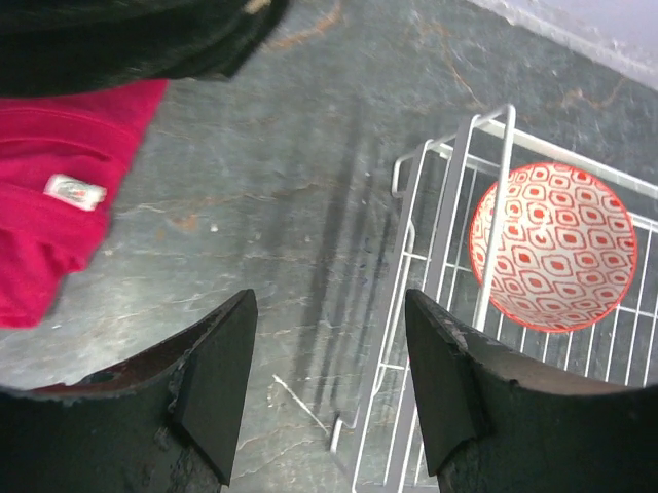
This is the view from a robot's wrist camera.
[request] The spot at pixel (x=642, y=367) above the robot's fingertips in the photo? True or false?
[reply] False.
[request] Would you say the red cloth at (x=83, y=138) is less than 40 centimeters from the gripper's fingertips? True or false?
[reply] True.
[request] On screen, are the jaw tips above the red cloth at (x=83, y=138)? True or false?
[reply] False.
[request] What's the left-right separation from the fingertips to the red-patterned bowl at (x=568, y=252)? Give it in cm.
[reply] Right: 19.7 centimeters.
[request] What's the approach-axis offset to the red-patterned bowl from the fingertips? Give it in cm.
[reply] 12.6 centimeters.
